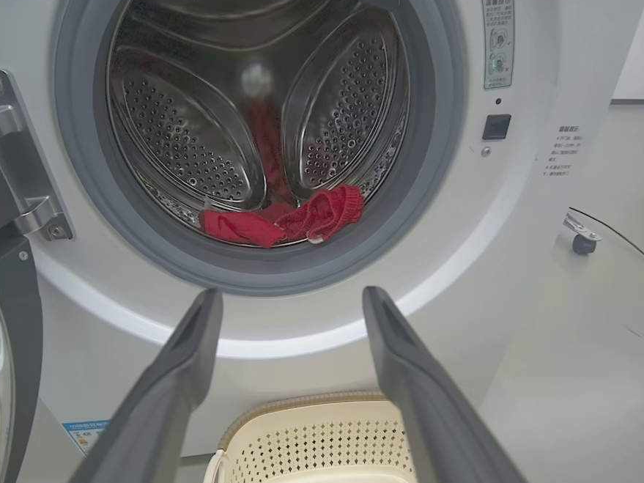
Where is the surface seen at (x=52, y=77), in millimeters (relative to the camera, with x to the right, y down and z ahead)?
(-200, -123, 248)

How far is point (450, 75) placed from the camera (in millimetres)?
307

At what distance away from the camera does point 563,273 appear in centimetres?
106.5

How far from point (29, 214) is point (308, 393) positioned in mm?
365

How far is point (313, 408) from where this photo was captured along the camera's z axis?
1.528 ft

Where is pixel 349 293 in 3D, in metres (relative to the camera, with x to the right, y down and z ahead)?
(0.030, 0.059, 0.403)

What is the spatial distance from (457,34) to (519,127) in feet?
0.326

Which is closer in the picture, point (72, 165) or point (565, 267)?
point (72, 165)

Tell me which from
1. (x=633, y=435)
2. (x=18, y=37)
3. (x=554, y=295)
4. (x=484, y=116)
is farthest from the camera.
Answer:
(x=554, y=295)

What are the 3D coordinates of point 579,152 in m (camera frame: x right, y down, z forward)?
(0.226, -0.079, 0.334)

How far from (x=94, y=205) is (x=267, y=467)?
40.6cm

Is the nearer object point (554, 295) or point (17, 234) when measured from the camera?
point (17, 234)

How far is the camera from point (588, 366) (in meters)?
0.780

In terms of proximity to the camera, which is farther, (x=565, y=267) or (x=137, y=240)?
(x=565, y=267)

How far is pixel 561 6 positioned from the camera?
27.6 cm

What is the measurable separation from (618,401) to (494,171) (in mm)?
678

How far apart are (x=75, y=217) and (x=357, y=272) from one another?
281mm

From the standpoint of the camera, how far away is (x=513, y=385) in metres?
0.697

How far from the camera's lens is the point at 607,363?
0.800 m

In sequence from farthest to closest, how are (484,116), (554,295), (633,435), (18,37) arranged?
(554,295), (633,435), (484,116), (18,37)

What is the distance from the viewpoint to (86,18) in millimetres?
234

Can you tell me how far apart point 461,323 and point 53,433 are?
1.828ft

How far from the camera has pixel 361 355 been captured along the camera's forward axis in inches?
17.43
